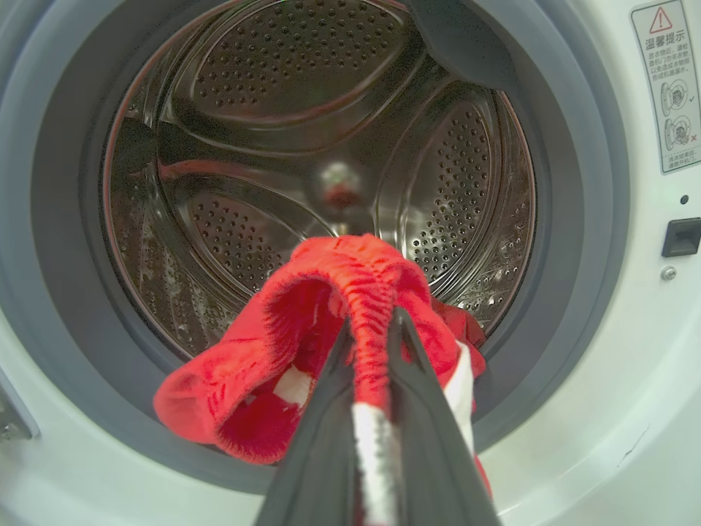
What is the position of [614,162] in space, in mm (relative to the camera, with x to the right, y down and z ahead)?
(128, -49, 160)

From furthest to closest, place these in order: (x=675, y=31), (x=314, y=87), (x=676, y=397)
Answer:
(x=314, y=87), (x=676, y=397), (x=675, y=31)

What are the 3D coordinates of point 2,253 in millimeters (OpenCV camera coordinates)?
(-164, -5, 178)

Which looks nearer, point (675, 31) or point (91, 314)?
point (675, 31)

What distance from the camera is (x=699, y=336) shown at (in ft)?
0.614

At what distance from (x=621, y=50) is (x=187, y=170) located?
0.517 m

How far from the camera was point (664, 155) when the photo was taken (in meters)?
0.158

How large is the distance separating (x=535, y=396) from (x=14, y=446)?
0.322m

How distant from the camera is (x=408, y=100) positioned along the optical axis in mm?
470

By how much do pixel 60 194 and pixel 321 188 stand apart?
351 millimetres

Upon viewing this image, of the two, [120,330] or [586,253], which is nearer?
[586,253]

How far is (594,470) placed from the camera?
8.74 inches

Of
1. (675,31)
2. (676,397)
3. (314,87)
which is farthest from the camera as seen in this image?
(314,87)

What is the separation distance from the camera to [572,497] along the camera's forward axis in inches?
8.89

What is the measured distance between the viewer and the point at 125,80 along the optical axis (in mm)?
214

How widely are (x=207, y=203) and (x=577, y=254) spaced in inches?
19.86

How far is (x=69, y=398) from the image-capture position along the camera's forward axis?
20.9 centimetres

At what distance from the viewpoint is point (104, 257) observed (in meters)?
0.250

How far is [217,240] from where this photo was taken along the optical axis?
57.3 cm

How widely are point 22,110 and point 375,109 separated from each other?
39.0 centimetres

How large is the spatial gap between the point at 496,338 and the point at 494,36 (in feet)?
0.620

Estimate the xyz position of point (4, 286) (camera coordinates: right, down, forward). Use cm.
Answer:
(-17.0, 1.2, 18.5)

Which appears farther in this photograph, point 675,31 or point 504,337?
point 504,337
